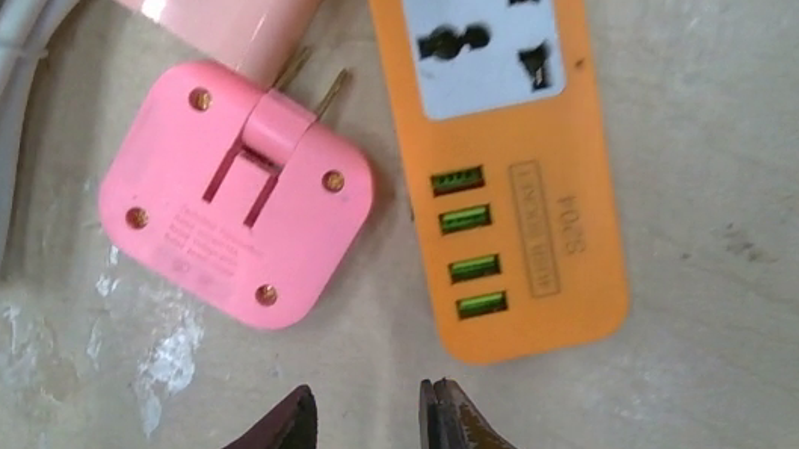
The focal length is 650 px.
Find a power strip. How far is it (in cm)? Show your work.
Location: (476, 2)
Opposite edges: (401, 145), (599, 105)
Span in the image = √((599 - 401)² + (145 - 105)²) = 202 px
Physical span ≈ 4.8 cm
Distance from the camera = focal length · physical span / span in the image = 650 · 4.8 / 202 = 15.4 cm
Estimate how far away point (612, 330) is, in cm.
16.3
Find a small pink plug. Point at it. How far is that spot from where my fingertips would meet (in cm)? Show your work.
Where the fingertips would meet: pixel (378, 393), depth ≈ 14.8 cm
Small pink plug: pixel (236, 186), depth ≈ 17.0 cm
Forward = object depth - fingertip depth = 17.0 - 14.8 = 2.2 cm
Right of the fingertips ≈ -3.9 cm
Down from the fingertips ≈ -5.0 cm
Total distance = √(forward² + right² + down²) = √(2.2² + (-3.9)² + (-5.0)²) = 6.7 cm
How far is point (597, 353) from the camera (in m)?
0.197
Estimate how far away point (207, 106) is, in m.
0.170
